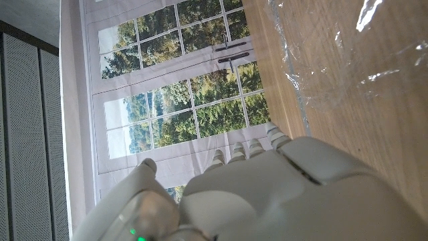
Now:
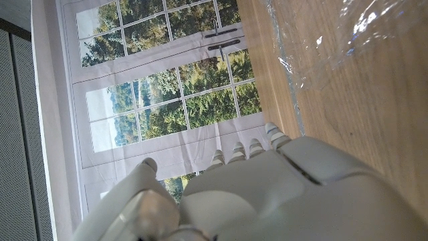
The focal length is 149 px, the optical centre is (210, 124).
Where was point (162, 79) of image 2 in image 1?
[175, 91]
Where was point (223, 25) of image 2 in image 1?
[233, 39]
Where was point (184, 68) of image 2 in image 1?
[195, 80]
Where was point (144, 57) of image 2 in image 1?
[158, 70]
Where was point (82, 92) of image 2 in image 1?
[101, 102]
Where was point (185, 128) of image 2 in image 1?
[195, 137]
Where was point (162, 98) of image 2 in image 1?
[174, 108]
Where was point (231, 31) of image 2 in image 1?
[240, 45]
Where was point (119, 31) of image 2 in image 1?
[136, 46]
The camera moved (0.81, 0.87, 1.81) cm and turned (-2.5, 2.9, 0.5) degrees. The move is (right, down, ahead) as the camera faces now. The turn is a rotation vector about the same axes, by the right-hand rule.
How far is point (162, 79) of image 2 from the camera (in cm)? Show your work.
In image 1: (175, 91)
Lens distortion: small
Without the rotation = (175, 91) rotated by (2.5, -2.9, -0.5) degrees = (166, 84)
Shift in y = 84 - 79 = 5 px, too small to triangulate
Estimated depth ≈ 59.1 cm
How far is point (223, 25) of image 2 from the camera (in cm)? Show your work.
In image 1: (233, 39)
Lens distortion: small, but non-square pixels can throw off triangulation
Estimated depth ≈ 57.8 cm
